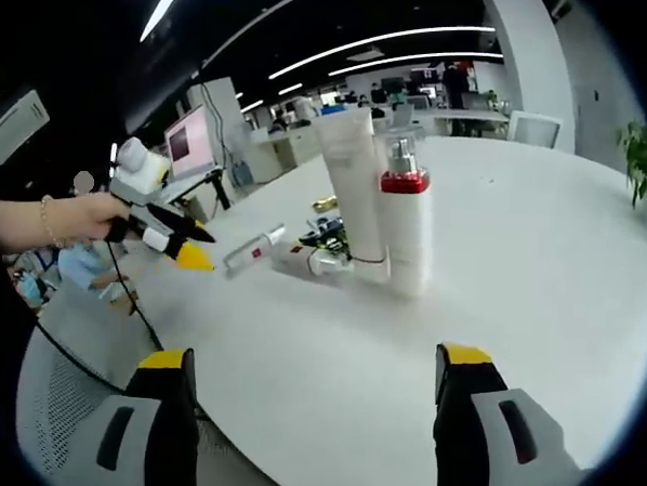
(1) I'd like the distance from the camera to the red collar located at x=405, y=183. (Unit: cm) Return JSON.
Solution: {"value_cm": 16.5}
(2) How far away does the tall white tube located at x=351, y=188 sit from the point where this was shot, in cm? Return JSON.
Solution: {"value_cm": 21.1}
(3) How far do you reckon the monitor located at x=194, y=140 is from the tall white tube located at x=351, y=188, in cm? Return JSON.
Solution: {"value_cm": 75.0}
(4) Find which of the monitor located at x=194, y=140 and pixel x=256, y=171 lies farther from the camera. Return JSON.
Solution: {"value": "pixel x=256, y=171"}
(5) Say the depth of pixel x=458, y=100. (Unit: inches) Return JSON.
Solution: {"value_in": 104.1}
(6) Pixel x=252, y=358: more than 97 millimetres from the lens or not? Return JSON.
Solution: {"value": true}
